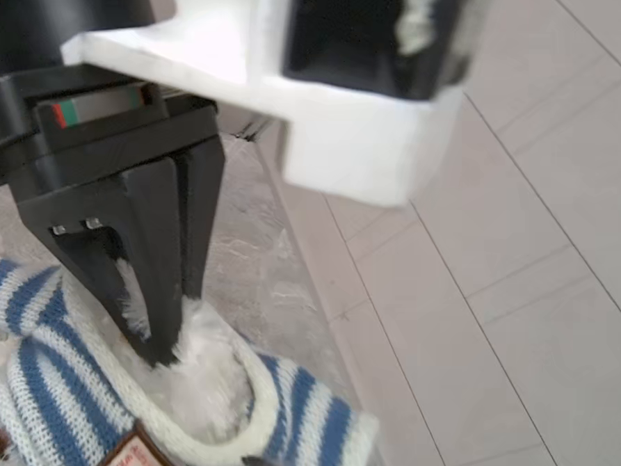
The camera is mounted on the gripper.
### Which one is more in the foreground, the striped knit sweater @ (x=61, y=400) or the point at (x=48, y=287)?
the striped knit sweater @ (x=61, y=400)

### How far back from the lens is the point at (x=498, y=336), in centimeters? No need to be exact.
68 cm

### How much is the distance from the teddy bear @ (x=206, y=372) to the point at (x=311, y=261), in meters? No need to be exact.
0.72 m

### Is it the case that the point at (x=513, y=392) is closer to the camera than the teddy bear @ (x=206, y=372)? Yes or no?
no

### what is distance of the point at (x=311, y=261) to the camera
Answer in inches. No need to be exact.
34 in

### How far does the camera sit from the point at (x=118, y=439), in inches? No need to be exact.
5 in

